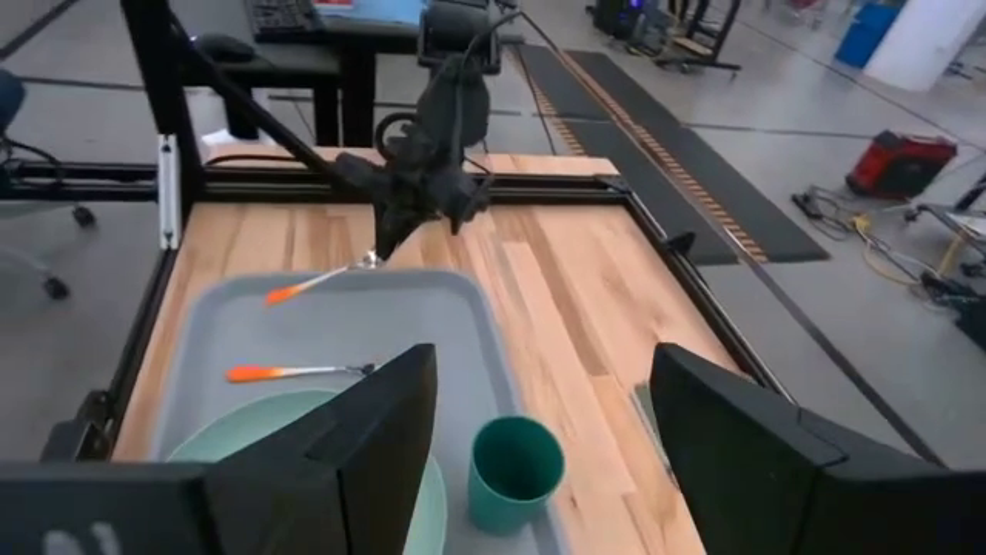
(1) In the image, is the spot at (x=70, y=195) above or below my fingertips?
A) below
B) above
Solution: B)
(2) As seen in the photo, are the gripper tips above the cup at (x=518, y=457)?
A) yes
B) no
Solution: A)
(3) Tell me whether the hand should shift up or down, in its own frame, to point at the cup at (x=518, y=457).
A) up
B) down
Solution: B)
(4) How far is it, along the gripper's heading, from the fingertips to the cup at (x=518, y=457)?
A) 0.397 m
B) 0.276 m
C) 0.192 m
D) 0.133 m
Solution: B)
